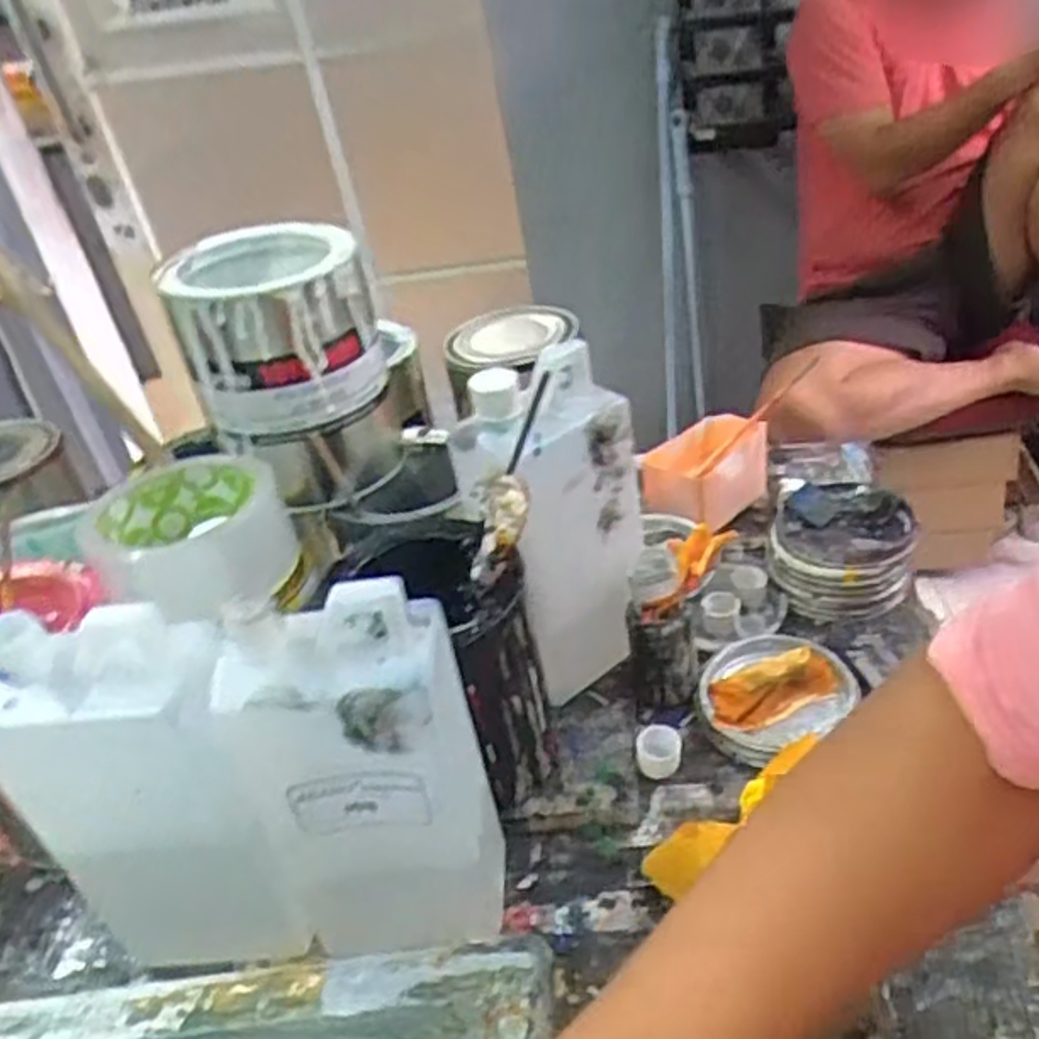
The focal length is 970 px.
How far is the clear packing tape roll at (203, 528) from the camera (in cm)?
52.1
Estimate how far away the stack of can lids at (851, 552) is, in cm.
73.3
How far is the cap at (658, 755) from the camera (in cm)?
60.7
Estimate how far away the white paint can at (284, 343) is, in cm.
56.2
